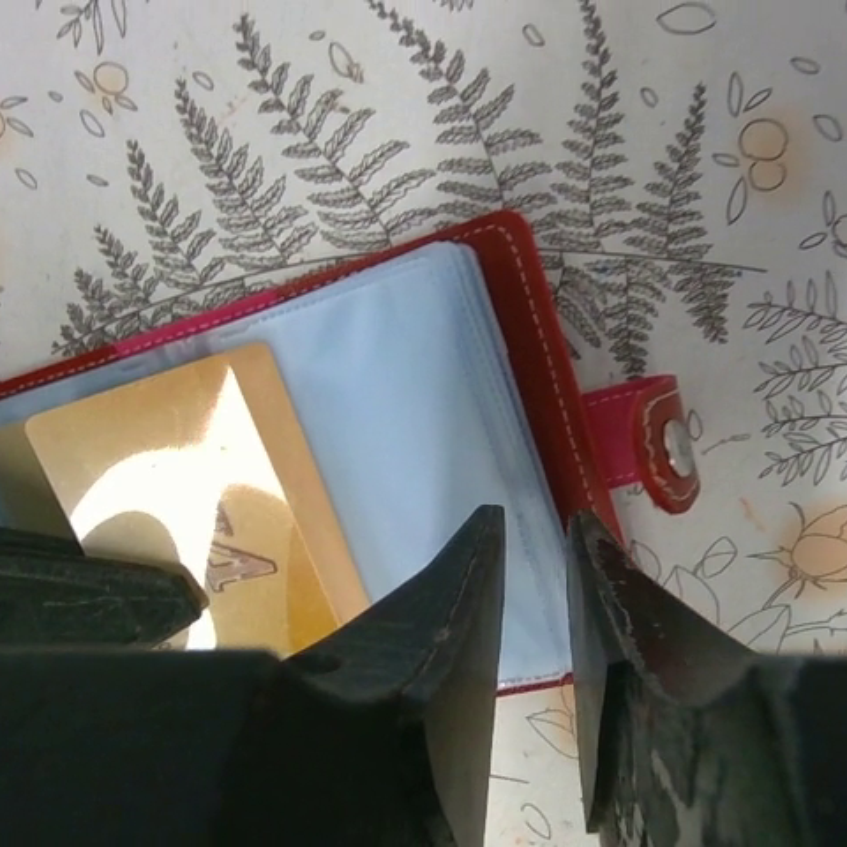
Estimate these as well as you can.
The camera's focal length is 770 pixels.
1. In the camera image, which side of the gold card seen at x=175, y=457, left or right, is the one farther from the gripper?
Left
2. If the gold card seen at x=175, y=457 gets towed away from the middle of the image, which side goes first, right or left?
Left
